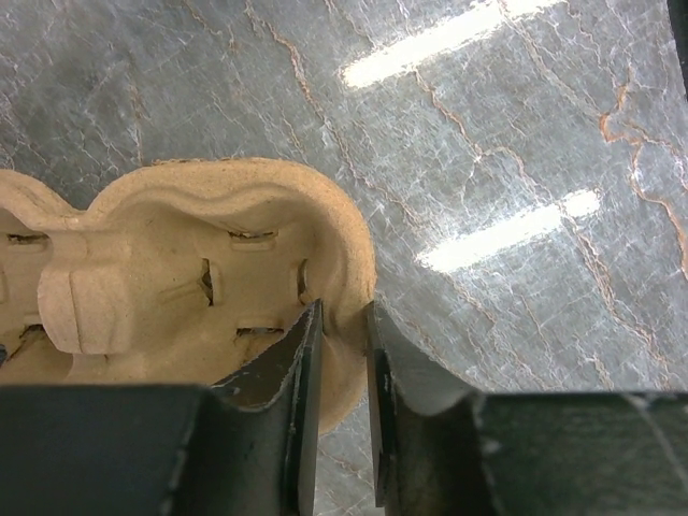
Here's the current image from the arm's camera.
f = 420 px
Prompt: please estimate depth for the point at (x=47, y=357)
(A) 0.196 m (B) 0.110 m
Response: (A)

Prompt: What's the distance from my viewpoint to the point at (x=76, y=135)?
(A) 0.465 m (B) 0.202 m (C) 0.306 m
Response: (B)

Prompt: Estimate how far from the lens the point at (x=226, y=162) is.
(A) 0.036 m (B) 0.070 m (C) 0.139 m
Response: (C)

Prompt: Is the point at (x=231, y=185) in excess of 0.09 m from the lens?
(A) Yes (B) No
Response: (A)

Prompt: distance from camera to the point at (x=412, y=44)?
(A) 0.133 m (B) 0.192 m
Response: (B)

Prompt: I want to know how far the point at (x=42, y=86) is from the camera.
(A) 0.421 m (B) 0.902 m (C) 0.197 m
Response: (C)

